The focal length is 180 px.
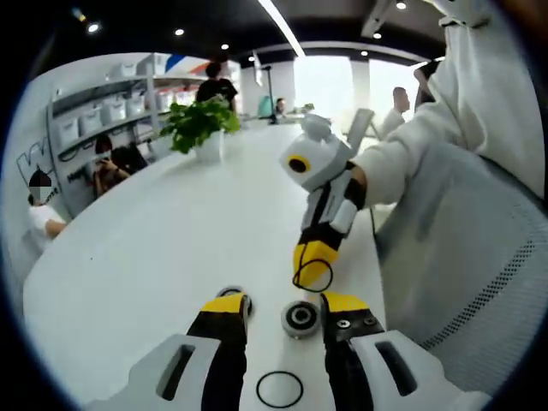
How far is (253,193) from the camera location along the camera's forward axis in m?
0.441

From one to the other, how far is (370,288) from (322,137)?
19.4cm

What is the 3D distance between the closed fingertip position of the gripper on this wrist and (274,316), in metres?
0.090

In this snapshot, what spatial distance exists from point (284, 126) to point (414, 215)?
1595 mm

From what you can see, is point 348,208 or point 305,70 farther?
point 305,70

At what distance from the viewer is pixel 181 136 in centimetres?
64.6

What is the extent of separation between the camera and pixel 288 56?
3658 mm

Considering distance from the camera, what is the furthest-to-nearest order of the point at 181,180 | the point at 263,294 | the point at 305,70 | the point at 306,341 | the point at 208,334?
the point at 305,70 → the point at 181,180 → the point at 263,294 → the point at 306,341 → the point at 208,334

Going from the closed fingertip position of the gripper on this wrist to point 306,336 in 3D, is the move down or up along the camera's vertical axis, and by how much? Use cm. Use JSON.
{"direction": "down", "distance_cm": 7.6}

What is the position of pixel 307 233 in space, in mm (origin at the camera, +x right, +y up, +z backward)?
(32, -28, -203)

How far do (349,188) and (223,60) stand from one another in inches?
185.74

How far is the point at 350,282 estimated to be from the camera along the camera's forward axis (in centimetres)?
20.8

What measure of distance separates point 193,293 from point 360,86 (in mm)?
5378

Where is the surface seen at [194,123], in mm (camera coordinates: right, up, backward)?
(-341, 343, -618)

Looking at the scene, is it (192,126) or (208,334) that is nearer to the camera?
(208,334)

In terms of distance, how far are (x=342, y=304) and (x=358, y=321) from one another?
1.7 centimetres

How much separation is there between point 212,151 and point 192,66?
3.410 meters

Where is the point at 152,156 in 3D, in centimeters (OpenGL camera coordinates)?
(-164.2, 68.3, -187.1)

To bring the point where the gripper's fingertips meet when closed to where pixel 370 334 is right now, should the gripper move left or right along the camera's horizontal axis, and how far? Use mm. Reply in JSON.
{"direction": "right", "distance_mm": 36}

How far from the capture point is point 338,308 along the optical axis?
3.22 inches

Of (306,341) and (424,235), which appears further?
(424,235)

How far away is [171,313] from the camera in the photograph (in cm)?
17.7

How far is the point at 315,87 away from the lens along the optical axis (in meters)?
4.005

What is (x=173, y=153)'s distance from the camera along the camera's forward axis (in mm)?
1132

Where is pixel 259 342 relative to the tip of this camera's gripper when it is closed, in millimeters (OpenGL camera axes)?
(-25, -82, -37)

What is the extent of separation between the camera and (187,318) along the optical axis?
0.573 ft

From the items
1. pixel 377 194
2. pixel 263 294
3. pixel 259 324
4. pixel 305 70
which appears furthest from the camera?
pixel 305 70
